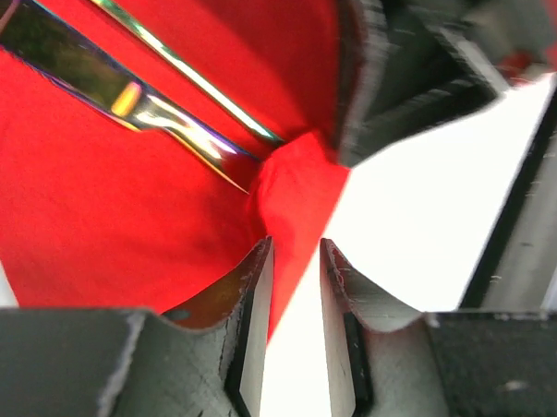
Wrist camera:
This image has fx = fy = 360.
Query: Could you tell me how far to the left or right the utensils at pixel (138, 101) is from the fingers? No need to be exact.
Result: For the utensils at pixel (138, 101): 6 cm left.
Query: Could you tell me how far to the left or right the napkin at pixel (111, 220) is from the fingers? No need to be exact.
Result: For the napkin at pixel (111, 220): 7 cm left.
Query: If the hand keeps moving straight where it points, how far until the fingertips are level with the utensils at pixel (138, 101)? No need to be exact.
Result: Approximately 4 cm.
